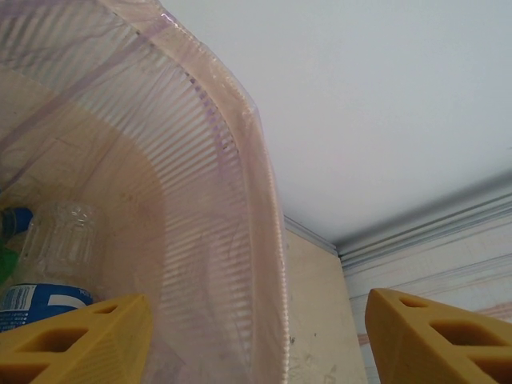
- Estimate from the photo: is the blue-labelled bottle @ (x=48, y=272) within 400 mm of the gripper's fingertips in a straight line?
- Yes
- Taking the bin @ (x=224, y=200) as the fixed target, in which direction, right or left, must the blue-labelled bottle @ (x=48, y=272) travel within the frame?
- Right
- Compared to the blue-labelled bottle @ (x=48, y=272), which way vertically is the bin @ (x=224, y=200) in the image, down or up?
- Up
